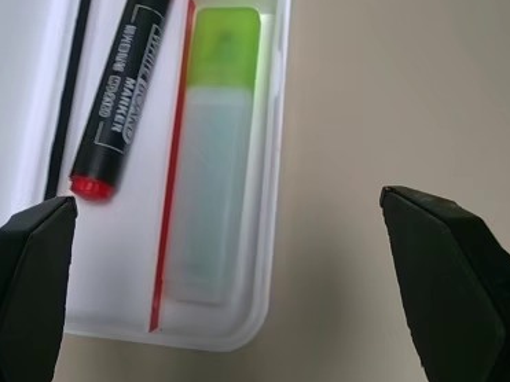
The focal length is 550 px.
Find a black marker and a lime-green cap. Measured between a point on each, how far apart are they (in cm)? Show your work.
Black marker: at (109, 133), depth ≈ 20.5 cm
Lime-green cap: at (224, 46), depth ≈ 20.9 cm
Gap in the image plane ≈ 5.5 cm
Depth gap = 20.9 - 20.5 = 0.4 cm
Straight-line distance = sqrt(gap in the image plane^2 + depth gap^2) = sqrt(5.5^2 + 0.4^2) = 5.5 cm
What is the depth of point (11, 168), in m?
0.205
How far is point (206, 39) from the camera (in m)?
0.211
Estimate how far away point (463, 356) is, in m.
0.086
